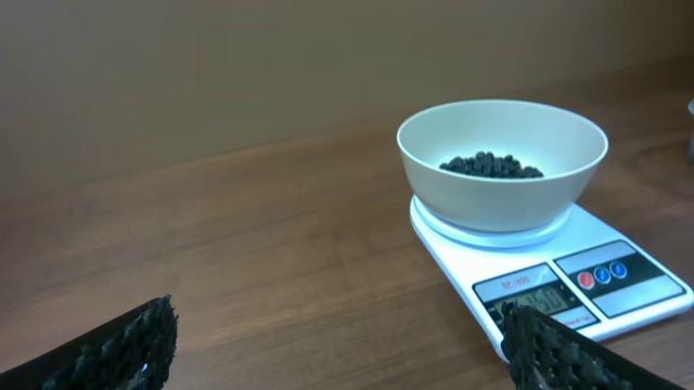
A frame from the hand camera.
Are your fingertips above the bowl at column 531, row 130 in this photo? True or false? false
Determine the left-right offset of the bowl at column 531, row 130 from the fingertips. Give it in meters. right: 0.185 m
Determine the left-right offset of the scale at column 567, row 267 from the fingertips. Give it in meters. right: 0.173 m
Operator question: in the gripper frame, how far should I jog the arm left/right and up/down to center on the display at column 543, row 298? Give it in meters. right: 0.144 m, then down: 0.109 m
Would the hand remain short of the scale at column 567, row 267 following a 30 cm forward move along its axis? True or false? false
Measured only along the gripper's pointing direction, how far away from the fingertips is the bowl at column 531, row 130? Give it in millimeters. 276 mm
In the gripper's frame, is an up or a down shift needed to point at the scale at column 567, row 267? down
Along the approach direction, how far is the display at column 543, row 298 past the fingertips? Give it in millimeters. 127 mm
